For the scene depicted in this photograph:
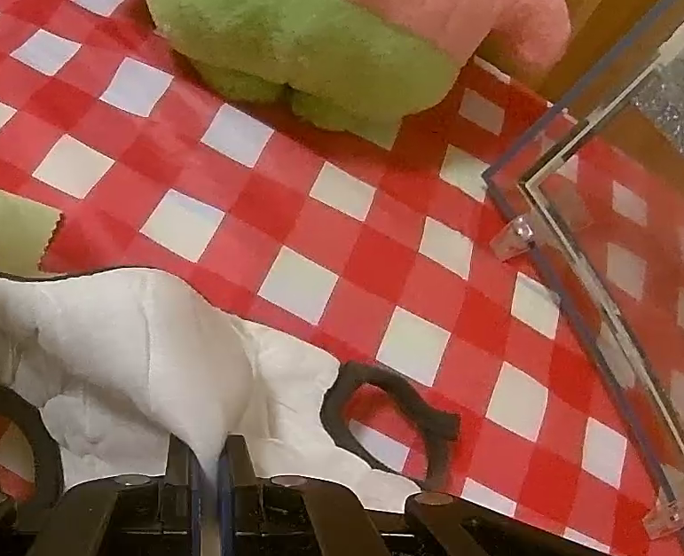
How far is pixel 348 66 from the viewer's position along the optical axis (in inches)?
10.79

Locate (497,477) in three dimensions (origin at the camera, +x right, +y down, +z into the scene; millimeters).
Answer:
(67, 82, 266)

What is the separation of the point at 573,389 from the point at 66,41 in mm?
302

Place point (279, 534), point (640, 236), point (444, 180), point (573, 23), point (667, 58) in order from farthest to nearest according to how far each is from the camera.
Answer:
1. point (573, 23)
2. point (444, 180)
3. point (640, 236)
4. point (667, 58)
5. point (279, 534)

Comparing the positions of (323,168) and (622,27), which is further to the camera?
(622,27)

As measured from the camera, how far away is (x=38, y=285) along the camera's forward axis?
144 mm

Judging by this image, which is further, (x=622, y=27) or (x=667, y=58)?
(x=622, y=27)

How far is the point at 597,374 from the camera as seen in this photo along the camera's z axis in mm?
311

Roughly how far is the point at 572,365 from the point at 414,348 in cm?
8.7

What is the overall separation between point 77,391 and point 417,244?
7.45 inches

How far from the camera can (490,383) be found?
286 mm

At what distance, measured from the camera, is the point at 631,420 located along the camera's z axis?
0.297m

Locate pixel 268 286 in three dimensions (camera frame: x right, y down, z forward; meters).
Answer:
(-0.030, 0.004, 0.271)

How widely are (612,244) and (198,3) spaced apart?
21.5cm

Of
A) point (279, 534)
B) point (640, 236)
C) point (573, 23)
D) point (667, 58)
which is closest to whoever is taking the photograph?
point (279, 534)

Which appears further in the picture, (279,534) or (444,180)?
(444,180)

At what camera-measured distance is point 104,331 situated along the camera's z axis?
13.7 centimetres

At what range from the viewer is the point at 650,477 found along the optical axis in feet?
0.971

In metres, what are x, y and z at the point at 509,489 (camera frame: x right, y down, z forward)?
(0.073, 0.087, 0.266)

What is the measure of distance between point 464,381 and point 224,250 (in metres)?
0.116

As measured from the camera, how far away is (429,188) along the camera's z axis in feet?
1.079

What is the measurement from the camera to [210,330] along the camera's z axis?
141 mm

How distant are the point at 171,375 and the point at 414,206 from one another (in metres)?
0.208
